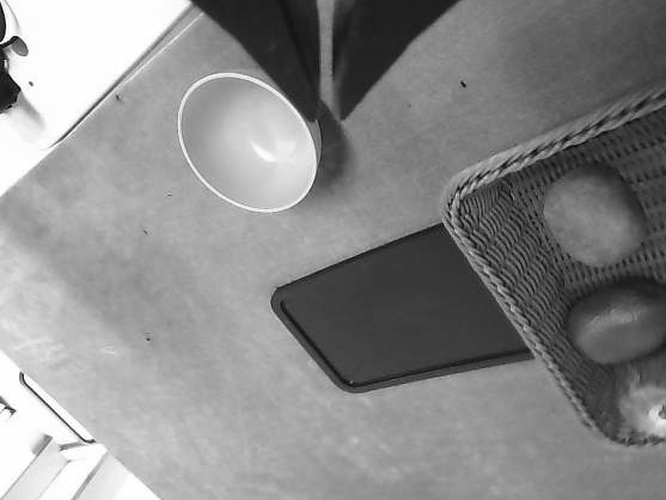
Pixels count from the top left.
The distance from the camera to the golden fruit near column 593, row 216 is 35.9 cm.
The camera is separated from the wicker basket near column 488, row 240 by 40.3 cm.
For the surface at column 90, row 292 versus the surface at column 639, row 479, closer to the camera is the surface at column 639, row 479.
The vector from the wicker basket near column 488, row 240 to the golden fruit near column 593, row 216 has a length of 7.3 cm.
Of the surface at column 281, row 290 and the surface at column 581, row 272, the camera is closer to the surface at column 581, row 272.
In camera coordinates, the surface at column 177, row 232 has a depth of 59.7 cm.
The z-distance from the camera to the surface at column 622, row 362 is 41.8 cm.
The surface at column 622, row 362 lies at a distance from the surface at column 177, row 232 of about 44.1 cm.
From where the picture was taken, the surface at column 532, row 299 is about 42.6 cm away.
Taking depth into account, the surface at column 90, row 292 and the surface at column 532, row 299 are 56.7 cm apart.
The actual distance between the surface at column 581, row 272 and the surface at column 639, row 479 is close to 28.2 cm.
